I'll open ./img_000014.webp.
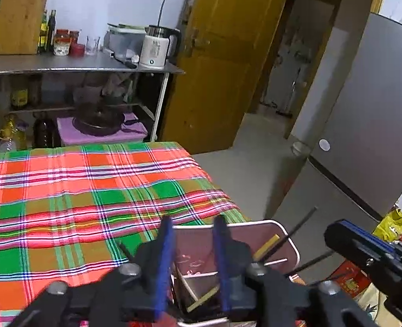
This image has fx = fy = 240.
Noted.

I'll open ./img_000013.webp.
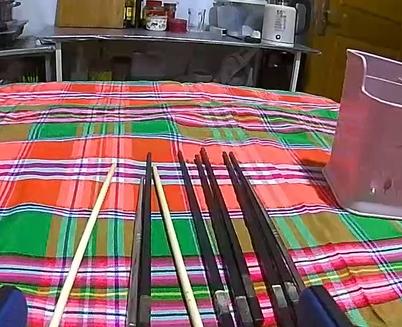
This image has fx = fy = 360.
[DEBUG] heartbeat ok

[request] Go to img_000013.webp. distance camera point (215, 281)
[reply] 0.215m
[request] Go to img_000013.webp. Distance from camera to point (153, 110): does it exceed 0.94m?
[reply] no
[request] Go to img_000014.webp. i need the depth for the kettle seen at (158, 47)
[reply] 1.155m
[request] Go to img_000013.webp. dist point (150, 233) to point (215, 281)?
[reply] 0.064m
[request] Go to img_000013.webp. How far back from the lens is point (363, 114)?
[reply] 0.291m
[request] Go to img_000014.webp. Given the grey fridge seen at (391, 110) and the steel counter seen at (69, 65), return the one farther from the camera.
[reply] the steel counter
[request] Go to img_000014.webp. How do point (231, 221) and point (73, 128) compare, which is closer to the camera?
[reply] point (231, 221)
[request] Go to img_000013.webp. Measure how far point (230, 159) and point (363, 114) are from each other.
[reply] 0.148m
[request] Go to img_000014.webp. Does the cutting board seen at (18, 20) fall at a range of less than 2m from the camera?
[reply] yes
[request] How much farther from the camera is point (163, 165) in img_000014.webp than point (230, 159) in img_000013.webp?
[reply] 0.186m
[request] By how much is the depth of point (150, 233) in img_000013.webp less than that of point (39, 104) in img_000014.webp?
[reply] 0.936m
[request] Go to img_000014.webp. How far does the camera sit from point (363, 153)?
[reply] 0.864m
